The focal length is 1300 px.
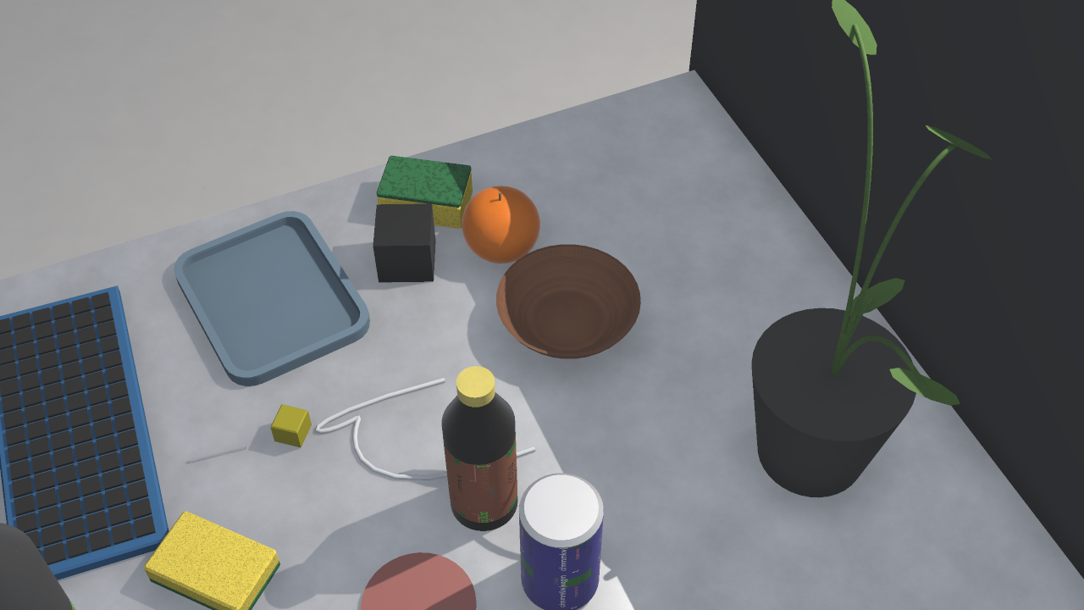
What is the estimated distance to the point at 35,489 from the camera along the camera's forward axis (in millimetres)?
1144

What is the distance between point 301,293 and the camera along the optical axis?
1300 mm

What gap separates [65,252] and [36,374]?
1106 mm

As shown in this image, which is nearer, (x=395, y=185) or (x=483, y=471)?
(x=483, y=471)

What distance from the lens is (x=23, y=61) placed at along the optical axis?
8.435 ft

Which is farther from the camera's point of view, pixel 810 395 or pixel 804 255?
pixel 804 255

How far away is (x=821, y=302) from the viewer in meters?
1.29

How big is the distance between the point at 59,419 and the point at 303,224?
12.33 inches

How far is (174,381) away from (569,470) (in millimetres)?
386

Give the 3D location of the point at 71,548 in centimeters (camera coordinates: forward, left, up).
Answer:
(110.8, 40.0, -20.7)

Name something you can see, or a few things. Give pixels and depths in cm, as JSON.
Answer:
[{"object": "keyboard", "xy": [76, 435], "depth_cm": 117.9}, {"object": "can", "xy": [561, 541], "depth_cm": 99.4}]

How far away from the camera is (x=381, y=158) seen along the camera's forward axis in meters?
2.40

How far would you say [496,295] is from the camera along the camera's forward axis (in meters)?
1.25

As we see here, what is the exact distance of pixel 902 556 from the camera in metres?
1.12

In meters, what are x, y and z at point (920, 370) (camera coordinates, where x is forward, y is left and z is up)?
(1.243, -0.361, -0.063)

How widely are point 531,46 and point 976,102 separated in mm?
1643

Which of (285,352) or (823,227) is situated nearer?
(285,352)

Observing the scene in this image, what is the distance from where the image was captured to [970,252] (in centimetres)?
110.9
